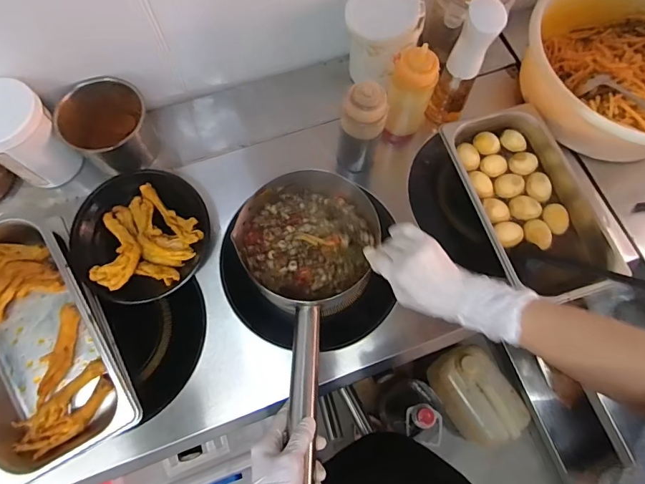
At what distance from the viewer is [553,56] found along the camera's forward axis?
31.67 inches

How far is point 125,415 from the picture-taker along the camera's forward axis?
1.720 ft

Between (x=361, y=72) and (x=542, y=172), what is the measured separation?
360 millimetres

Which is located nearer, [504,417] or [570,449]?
[504,417]

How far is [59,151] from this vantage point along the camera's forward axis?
0.661 metres

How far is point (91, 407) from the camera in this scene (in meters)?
0.568

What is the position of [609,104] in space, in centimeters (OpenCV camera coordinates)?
(49.7, -23.7, 71.2)

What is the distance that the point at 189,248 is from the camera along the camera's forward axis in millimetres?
622

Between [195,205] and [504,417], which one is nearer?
[195,205]

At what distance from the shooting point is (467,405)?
3.650 feet

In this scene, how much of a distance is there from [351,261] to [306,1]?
2.524ft

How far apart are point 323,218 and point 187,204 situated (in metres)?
0.217

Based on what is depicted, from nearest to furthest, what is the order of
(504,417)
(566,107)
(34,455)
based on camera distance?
(34,455) < (566,107) < (504,417)

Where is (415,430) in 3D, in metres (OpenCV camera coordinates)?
(0.245, 0.496, 1.086)

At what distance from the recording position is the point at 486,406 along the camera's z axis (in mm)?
1083

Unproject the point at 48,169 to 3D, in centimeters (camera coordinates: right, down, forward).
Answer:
(-44.2, -11.7, 67.0)

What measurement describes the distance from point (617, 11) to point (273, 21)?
0.775m

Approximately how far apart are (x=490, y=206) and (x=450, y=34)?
12.09 inches

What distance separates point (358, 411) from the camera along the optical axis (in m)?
0.941

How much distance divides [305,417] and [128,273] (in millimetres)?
322

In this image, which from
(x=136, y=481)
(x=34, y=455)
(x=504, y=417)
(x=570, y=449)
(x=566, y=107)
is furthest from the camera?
(x=570, y=449)

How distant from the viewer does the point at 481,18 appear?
1.856 feet
